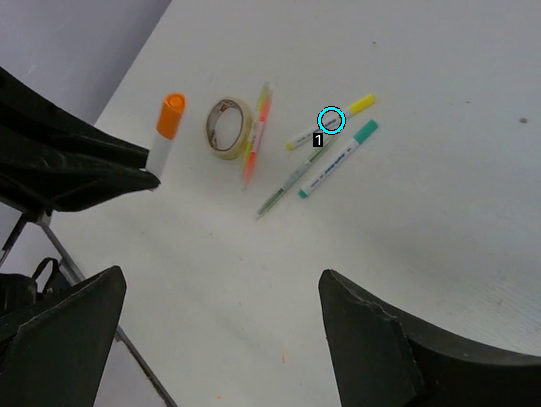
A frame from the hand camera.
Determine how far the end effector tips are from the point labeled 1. approx 37.7 cm
